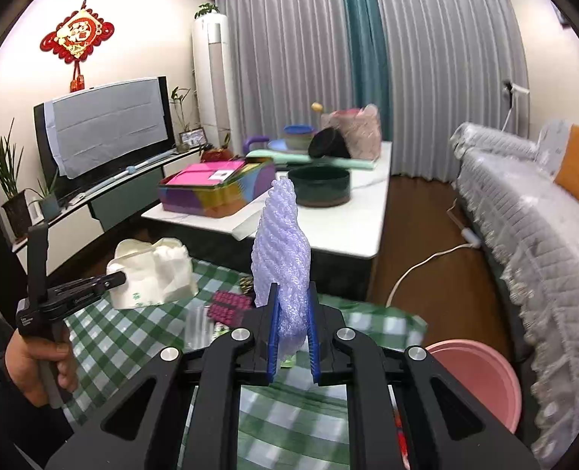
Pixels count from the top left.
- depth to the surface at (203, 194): 0.453 metres
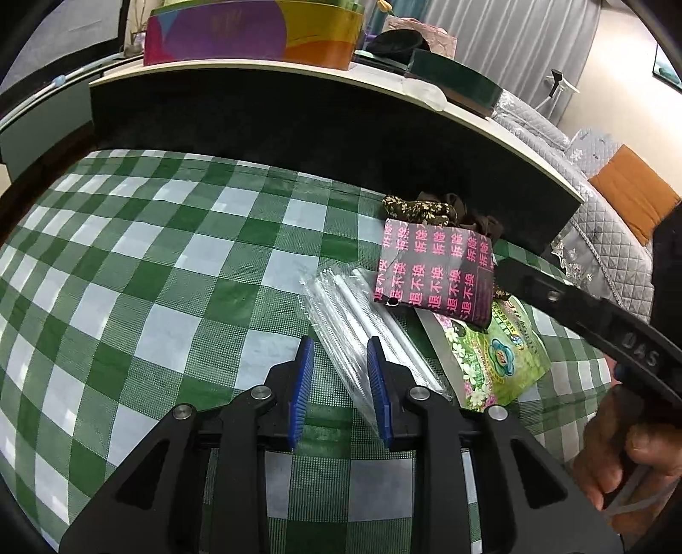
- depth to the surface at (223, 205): 0.182 metres
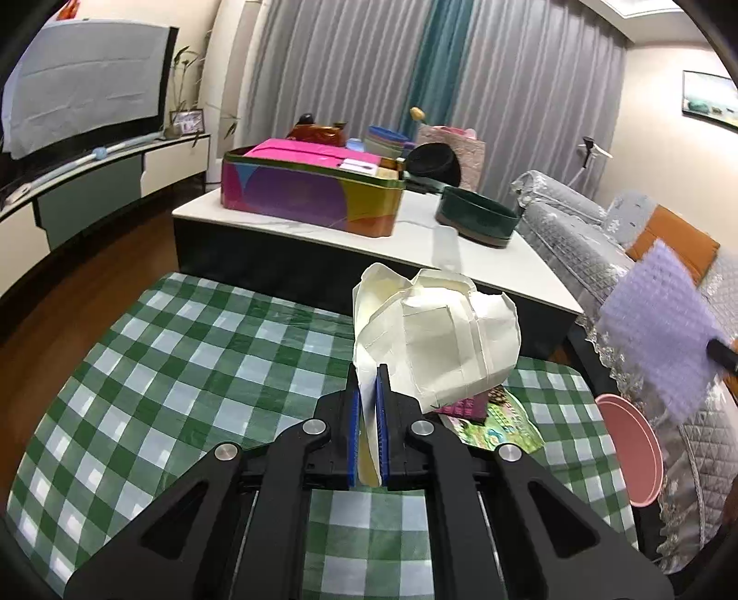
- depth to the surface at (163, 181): 1.064 metres
